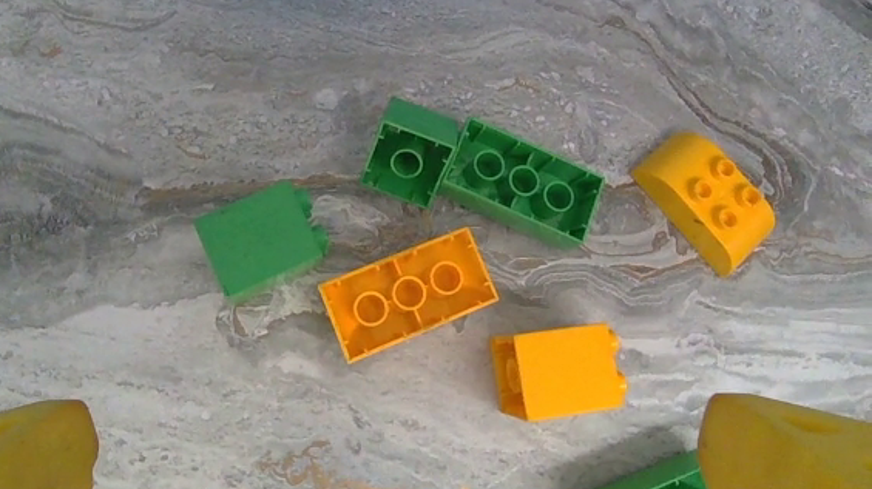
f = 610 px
If a robot told to pick up whichever of the green brick at <260, 241> or the orange three-stud brick at <406, 292> is on the right grabbed the wrong one, which did it grab?

the green brick

In normalised coordinates running from -1 at the right edge to +1 at the left edge, is the green brick at <260, 241>'s horizontal coordinate negative or positive?

positive

To measure how far the plain orange block at <557, 372> is from the gripper, holding the tape's zero end at the plain orange block at <557, 372>, which way would the tape run as seen from the camera, right or left?

left

If the wrist camera rolled 180 degrees about its lens axis, on which side of the plain orange block at <557, 372> would the orange three-stud brick at <406, 292> appear, right or left?

right

